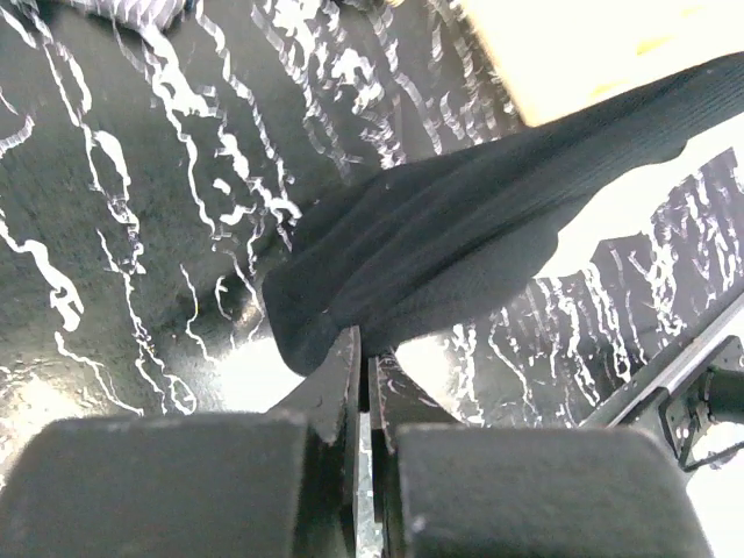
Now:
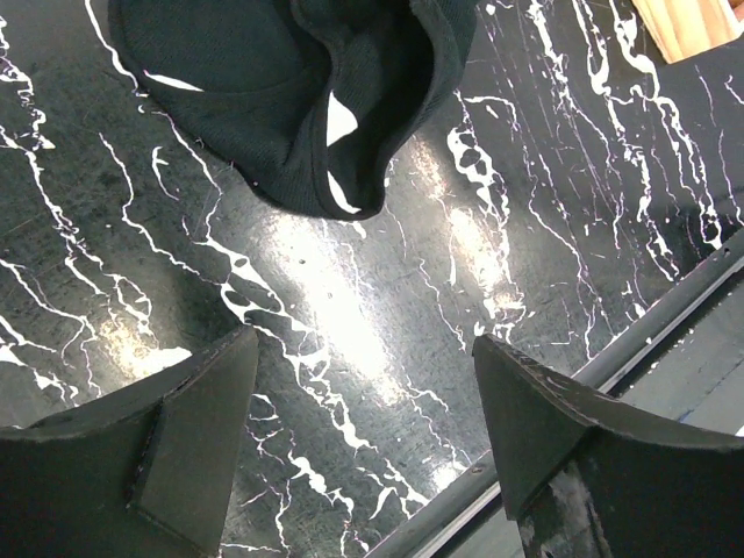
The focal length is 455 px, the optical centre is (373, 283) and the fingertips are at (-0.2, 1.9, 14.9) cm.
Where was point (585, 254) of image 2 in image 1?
[529, 380]
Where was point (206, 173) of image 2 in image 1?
[254, 301]
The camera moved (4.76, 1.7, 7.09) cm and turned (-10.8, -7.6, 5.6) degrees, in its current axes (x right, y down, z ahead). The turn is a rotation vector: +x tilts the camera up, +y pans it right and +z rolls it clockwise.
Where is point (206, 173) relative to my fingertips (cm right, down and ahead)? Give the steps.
In image 1: (254, 301)
Lens distortion: small
Without the rotation = (254, 301) rotated by (10.8, 7.6, -5.6) degrees = (314, 224)
Parallax in x = 314 − 206 = 108 px
Pixels from centre = 314 − 373 = -59 px
Depth = (focal length × move right − pixels from centre × move ahead) ÷ parallax = (455 × 4.76 − (-59) × 7.09) ÷ 108 = (2165.8 − (-418.31)) ÷ 108 = 2584.11 ÷ 108 = 23.9 cm
Right of the camera = (x − centre x) × depth ÷ focal length = (206 − 373) × 23.9 ÷ 455 = -8.8 cm
Down from the camera = (y − centre y) × depth ÷ focal length = (173 − 283) × 23.9 ÷ 455 = -5.8 cm
Offset = (right, down, depth) − fingertips = (-8.8, -5.8, 23.9) − (-0.2, 1.9, 14.9) = (-8.6, -7.7, 9.0) cm
Between the fingers? no
